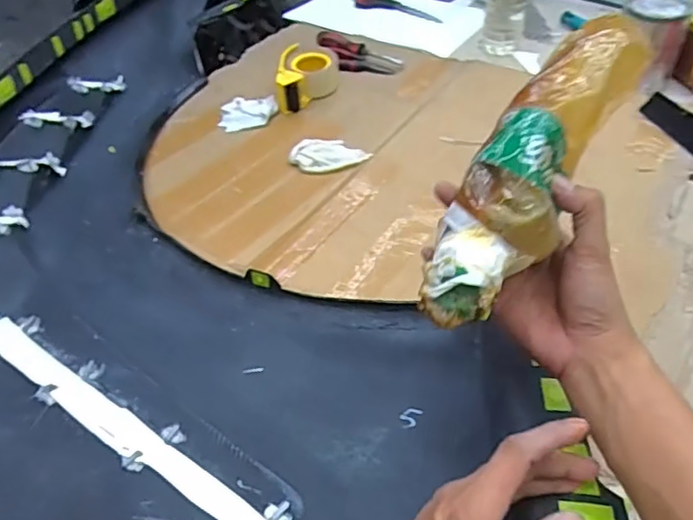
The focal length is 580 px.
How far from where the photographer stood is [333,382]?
551 millimetres

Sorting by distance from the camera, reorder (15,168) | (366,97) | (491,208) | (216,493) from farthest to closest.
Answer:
(366,97)
(15,168)
(216,493)
(491,208)

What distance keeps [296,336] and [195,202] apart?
31.7 centimetres

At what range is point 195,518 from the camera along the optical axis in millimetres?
448

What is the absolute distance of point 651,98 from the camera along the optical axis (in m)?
0.872

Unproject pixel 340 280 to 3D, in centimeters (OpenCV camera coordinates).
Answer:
(-0.7, 2.6, 72.7)

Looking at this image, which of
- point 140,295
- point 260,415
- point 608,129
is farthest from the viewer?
point 608,129

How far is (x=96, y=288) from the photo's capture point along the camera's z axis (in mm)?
666

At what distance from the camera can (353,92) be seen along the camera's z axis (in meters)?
1.041

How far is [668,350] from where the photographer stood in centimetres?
62.9

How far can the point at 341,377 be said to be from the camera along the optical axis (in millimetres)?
556

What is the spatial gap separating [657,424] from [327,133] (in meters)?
0.718

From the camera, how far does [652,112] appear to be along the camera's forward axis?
2.839 ft

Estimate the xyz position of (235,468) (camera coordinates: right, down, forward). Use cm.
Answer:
(-9.3, 17.4, 48.3)

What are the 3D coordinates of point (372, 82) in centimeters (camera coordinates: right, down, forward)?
(4.7, -32.5, 106.3)

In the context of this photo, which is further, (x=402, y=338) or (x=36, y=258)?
(x=36, y=258)

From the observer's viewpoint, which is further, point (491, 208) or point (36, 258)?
point (36, 258)

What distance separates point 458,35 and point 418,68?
0.152m

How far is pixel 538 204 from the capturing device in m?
0.345

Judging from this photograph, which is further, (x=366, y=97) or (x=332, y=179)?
(x=366, y=97)

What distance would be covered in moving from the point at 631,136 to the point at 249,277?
23.74 inches

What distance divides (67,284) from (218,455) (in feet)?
0.995

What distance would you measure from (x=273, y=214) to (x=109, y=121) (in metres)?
0.360
